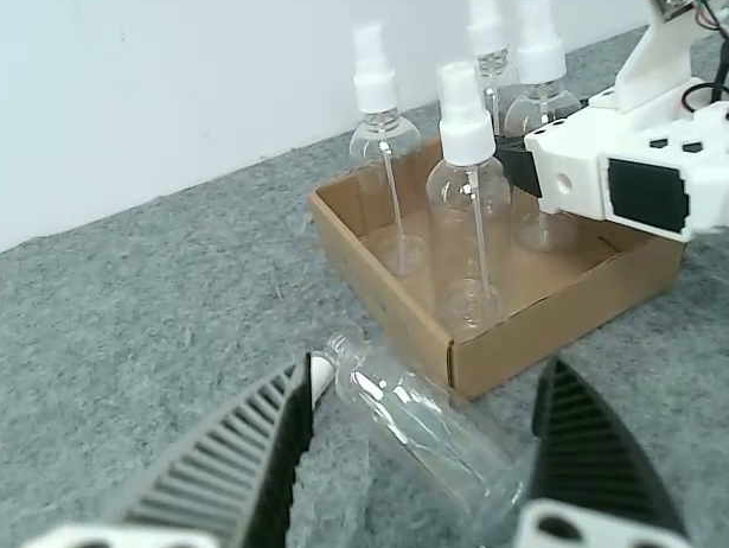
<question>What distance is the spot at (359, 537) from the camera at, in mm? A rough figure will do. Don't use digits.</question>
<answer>two hundred twenty-five millimetres</answer>
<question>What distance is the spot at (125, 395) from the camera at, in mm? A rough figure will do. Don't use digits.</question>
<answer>three hundred two millimetres</answer>
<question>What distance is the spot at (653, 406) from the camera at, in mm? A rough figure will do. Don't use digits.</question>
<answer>two hundred forty-four millimetres</answer>
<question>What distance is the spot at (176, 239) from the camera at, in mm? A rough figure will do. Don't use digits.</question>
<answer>four hundred five millimetres</answer>
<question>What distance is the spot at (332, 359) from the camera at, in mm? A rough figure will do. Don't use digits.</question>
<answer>two hundred ninety-seven millimetres</answer>
